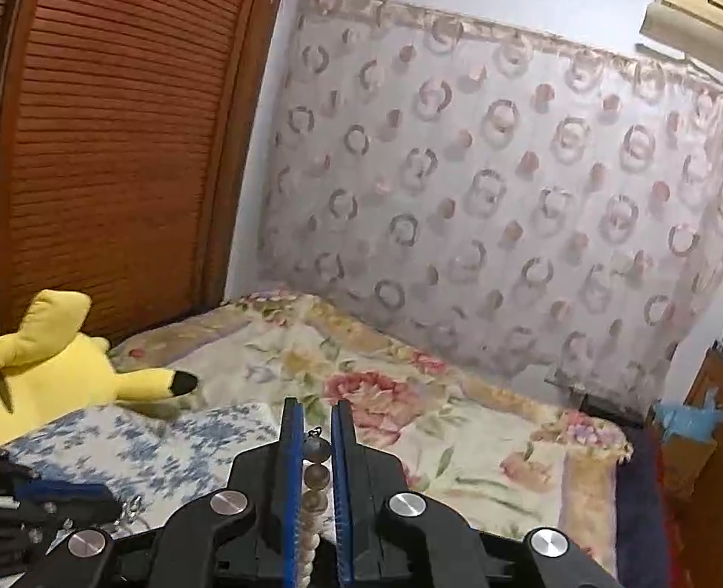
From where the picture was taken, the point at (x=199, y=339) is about 1.14 meters away.
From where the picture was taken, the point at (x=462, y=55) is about 1.84 meters away.
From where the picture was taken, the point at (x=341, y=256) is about 2.26 meters away.
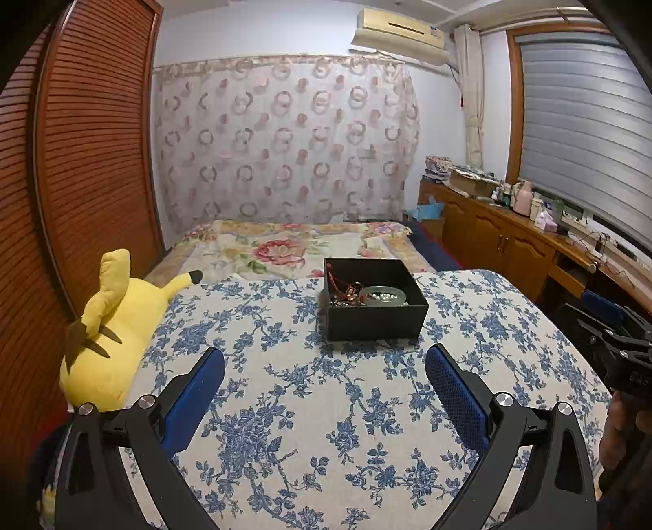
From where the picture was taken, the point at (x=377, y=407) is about 0.23 meters away.
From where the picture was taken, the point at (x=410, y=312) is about 0.30 meters away.
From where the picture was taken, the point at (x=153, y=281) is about 0.82 meters away.
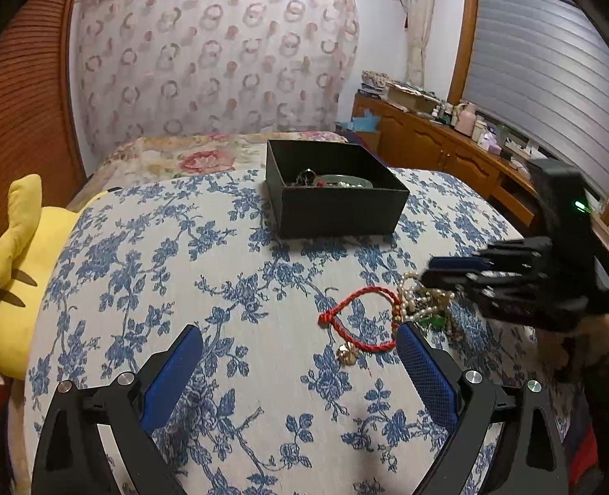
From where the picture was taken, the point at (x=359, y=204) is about 0.23 meters away.
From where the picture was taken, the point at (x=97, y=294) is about 0.16 meters away.
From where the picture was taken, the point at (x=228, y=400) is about 0.12 meters away.
